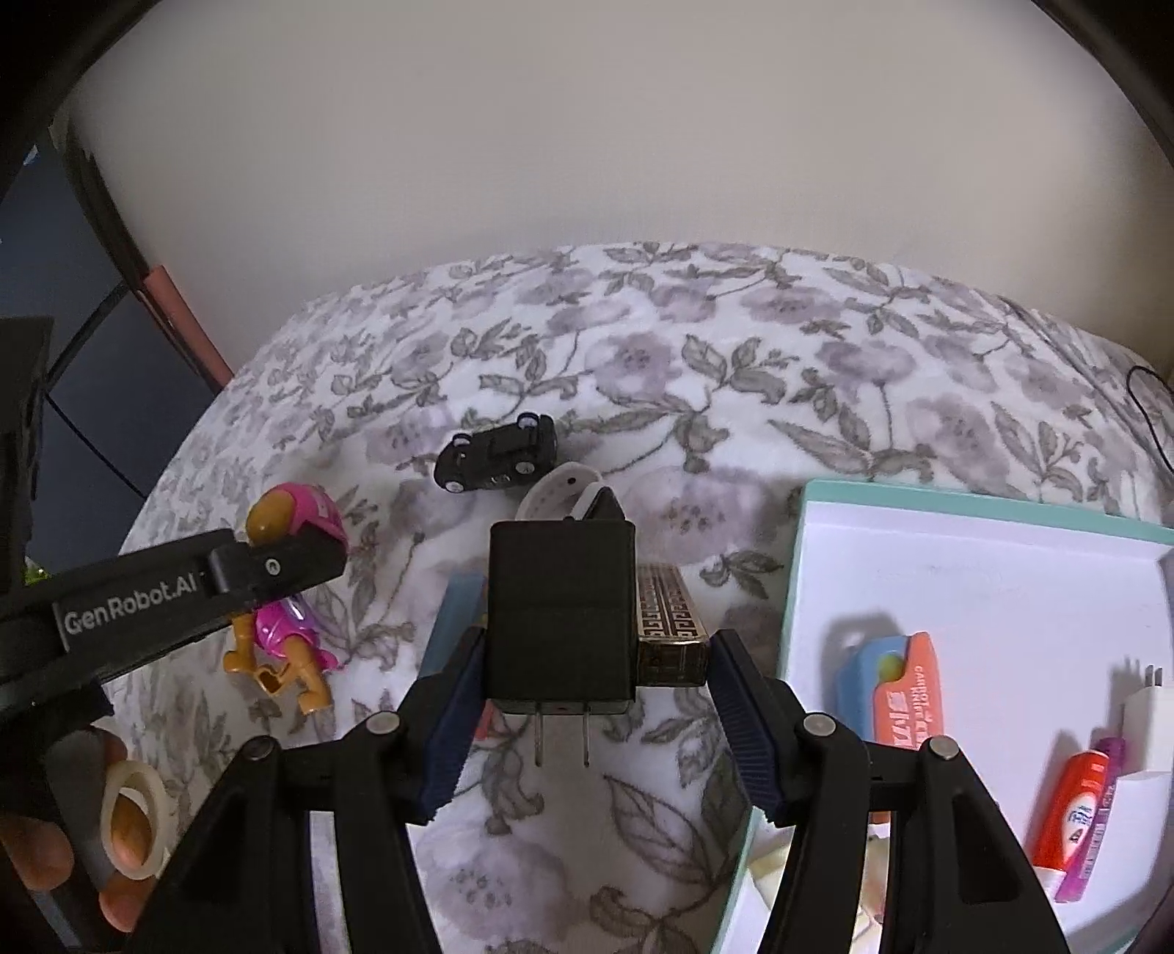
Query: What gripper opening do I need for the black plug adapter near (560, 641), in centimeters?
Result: I'd put it at 3.7 cm.
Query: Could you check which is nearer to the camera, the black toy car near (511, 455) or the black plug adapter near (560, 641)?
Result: The black plug adapter is closer to the camera.
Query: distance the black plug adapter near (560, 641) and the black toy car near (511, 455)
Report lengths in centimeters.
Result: That's roughly 13.9 cm.
